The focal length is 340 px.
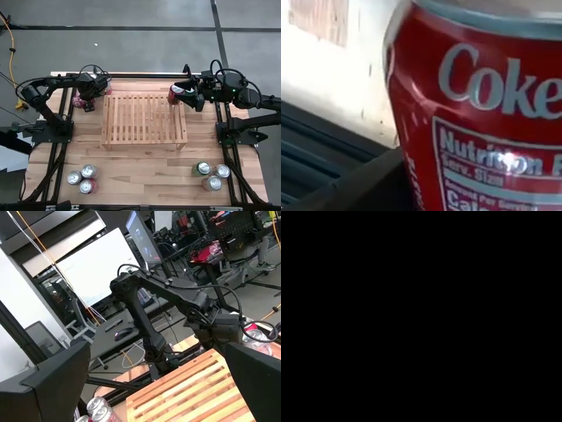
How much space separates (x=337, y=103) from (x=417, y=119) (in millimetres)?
105

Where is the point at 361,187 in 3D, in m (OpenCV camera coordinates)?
(-0.012, 0.018, 0.077)

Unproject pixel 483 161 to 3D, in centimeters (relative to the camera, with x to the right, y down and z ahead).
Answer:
(1.1, 1.0, 6.0)

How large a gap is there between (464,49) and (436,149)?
0.020 m

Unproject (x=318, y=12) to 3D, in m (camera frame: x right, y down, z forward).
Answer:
(-0.037, -0.034, 0.134)

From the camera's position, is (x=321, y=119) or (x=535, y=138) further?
(x=321, y=119)

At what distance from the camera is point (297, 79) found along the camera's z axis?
165mm

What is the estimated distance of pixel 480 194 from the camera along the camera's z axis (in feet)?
0.211

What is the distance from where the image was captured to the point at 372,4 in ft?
0.400

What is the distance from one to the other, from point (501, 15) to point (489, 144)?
0.022m

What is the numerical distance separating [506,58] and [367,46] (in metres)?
0.089

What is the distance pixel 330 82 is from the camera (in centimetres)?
15.5

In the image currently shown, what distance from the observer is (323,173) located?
17.8 cm

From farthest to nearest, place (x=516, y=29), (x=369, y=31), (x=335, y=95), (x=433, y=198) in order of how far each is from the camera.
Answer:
(x=335, y=95)
(x=369, y=31)
(x=433, y=198)
(x=516, y=29)

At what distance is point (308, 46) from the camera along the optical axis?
14.8 cm

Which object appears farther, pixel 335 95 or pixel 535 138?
pixel 335 95

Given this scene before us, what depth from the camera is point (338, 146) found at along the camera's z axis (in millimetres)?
172

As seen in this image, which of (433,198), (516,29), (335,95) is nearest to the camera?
(516,29)

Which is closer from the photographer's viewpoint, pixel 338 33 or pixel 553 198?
pixel 553 198

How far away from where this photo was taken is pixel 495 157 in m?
0.058

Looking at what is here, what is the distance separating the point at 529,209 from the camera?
6.1 cm

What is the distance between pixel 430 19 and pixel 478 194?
34 mm
